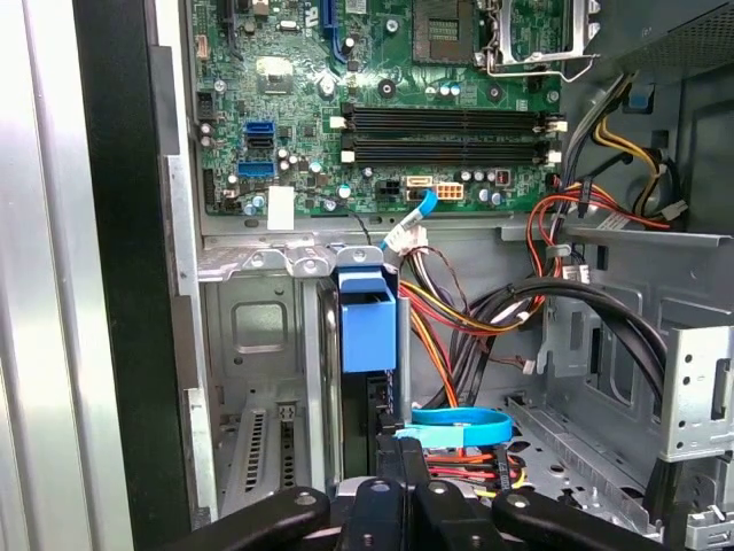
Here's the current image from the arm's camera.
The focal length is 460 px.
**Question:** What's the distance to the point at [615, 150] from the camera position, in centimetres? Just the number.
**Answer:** 34.0

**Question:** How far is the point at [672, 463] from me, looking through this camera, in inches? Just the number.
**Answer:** 8.6

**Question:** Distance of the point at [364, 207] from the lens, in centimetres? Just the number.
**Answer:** 30.3

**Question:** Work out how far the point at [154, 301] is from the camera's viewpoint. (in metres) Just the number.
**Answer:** 0.140

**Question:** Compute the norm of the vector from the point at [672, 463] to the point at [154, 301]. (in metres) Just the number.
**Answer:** 0.244

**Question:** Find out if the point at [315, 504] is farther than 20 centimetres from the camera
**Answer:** no

